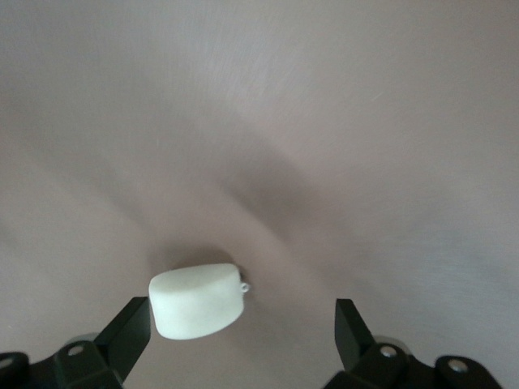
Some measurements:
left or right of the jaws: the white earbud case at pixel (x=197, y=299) Left.
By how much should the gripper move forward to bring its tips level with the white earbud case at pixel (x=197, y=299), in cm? 2.9 cm or so.
